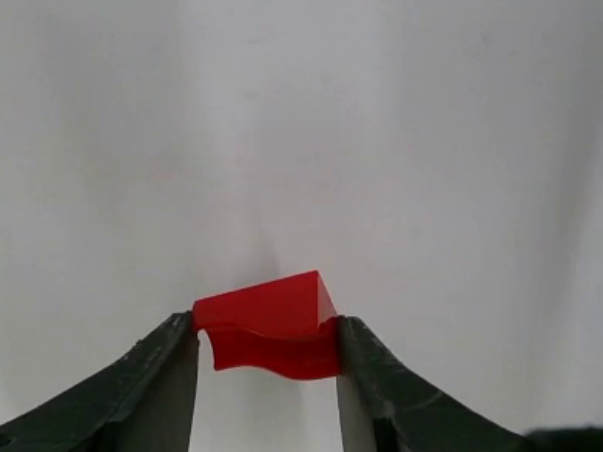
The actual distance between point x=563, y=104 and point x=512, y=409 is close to 106 mm.
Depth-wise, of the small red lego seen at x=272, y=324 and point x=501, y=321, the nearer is the small red lego seen at x=272, y=324.
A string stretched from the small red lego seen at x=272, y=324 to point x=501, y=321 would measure 85 mm.
